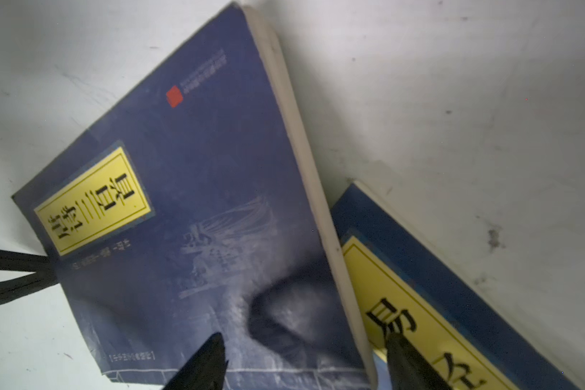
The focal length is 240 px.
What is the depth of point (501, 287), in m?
0.087
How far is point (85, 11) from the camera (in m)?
0.113
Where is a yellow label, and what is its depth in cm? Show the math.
Pixel: (100, 201)
Opposite edges: (77, 177), (106, 233)
Span in pixels = √((106 − 77)² + (233 − 177)²) = 63 px
Real span ≈ 3.1 cm
Distance = focal length × real span / span in pixels = 240 × 3.1 / 63 = 11.8 cm
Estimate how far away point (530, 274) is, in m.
0.084
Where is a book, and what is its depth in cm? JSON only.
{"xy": [177, 211], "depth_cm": 10.3}
